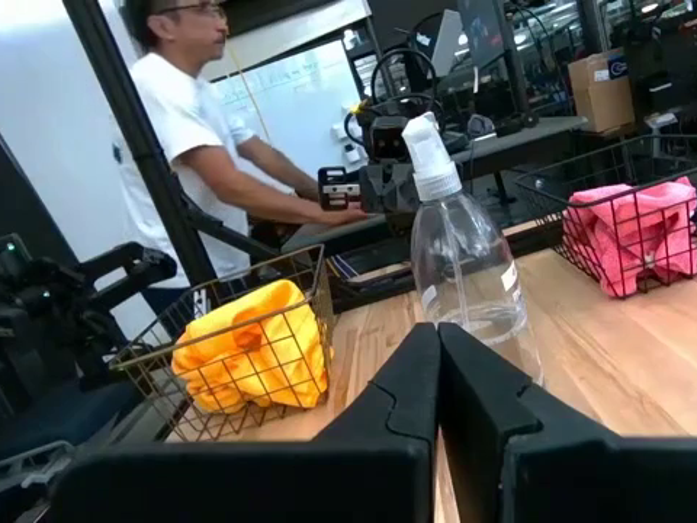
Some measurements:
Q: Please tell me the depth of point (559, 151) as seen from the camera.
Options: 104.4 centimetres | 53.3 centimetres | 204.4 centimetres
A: 104.4 centimetres
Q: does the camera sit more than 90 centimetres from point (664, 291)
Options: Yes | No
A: No
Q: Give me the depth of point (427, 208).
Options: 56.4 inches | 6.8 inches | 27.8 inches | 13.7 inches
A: 13.7 inches
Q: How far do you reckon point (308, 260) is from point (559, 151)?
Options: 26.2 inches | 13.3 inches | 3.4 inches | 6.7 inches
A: 26.2 inches
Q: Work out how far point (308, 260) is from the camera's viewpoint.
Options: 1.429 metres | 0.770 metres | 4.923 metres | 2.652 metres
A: 0.770 metres
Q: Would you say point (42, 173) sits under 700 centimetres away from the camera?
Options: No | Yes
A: Yes
